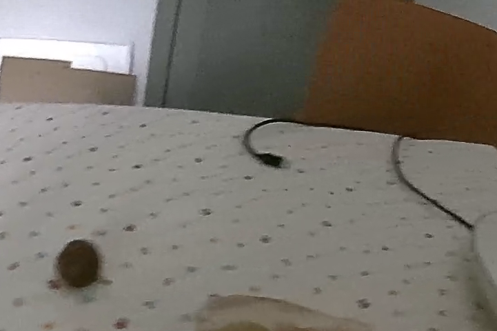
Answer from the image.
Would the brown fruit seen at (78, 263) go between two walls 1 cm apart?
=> No
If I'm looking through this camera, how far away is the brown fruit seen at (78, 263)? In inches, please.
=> The brown fruit seen at (78, 263) sits 10.1 in from the camera.
